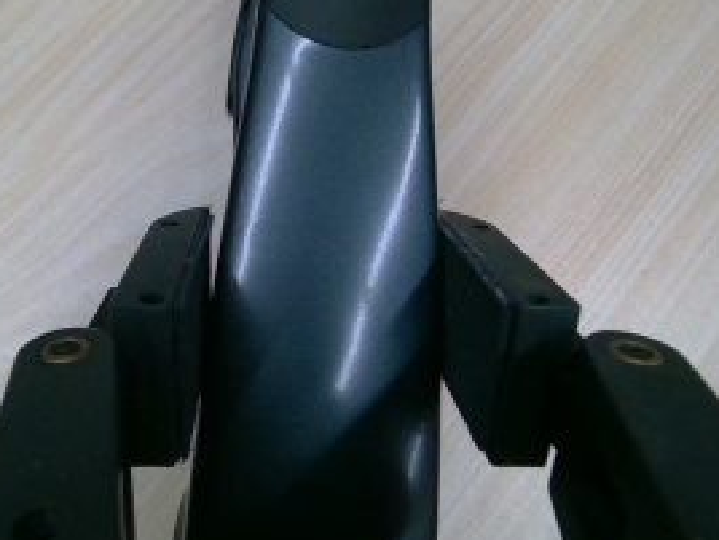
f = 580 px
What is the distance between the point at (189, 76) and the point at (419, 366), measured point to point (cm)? 13.7 centimetres
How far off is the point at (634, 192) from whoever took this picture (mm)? 199 millimetres
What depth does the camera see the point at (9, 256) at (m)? 0.158 metres
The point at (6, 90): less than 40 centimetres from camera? yep
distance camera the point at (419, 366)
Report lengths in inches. 3.7 inches
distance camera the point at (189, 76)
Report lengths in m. 0.186 metres
